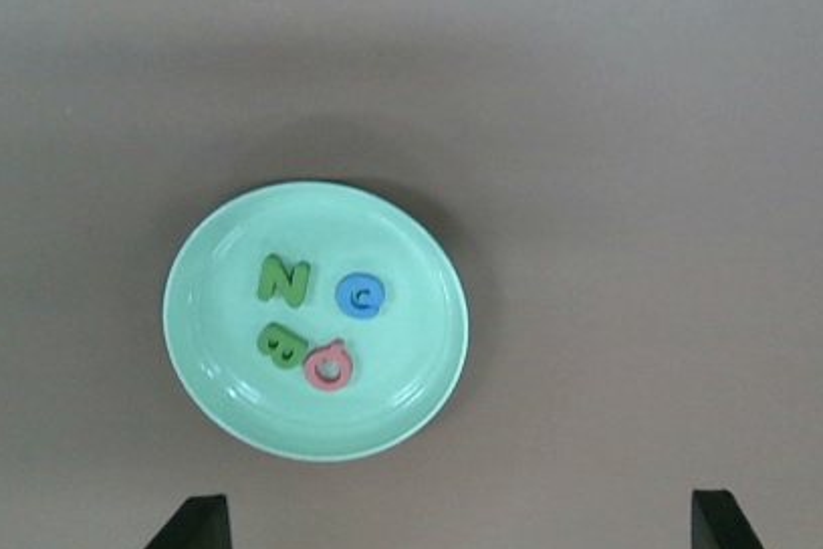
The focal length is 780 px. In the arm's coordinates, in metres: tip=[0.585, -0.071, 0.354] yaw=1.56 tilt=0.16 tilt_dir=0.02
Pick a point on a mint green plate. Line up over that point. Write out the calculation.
Mint green plate: at (255, 319)
Going straight down, the gripper lands at: (487, 162)
Offset right in the picture ≈ -0.160 m
Offset up in the picture ≈ -0.106 m
Picture right, in the arm's axes = (cos(yaw), sin(yaw)) = (cos(1.56), sin(1.56)) = (0.011, 1.000)
Picture up, in the arm's axes = (-sin(yaw), cos(yaw)) = (-1.000, 0.011)
Move = offset right × picture right + offset up × picture up = -0.160 × (0.011, 1.000) + (-0.106) × (-1.000, 0.011) = (0.104, -0.161) m
Goal = tip + move = (0.585, -0.071) + (0.104, -0.161) = (0.689, -0.232) m
Distance to move = √(0.104² + (-0.161)²) = 0.192 m
Lined up before the move (within 0.02 m)? 0.192 ≥ 0.02, so no
